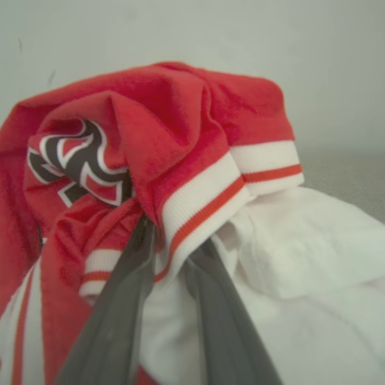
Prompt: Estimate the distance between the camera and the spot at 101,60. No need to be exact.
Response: 33 centimeters

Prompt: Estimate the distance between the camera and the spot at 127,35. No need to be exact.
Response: 32 centimeters

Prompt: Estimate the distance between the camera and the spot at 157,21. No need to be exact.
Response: 31 centimeters

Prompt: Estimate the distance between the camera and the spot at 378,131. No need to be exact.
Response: 48 centimeters

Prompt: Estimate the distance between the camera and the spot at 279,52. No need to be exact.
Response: 36 centimeters

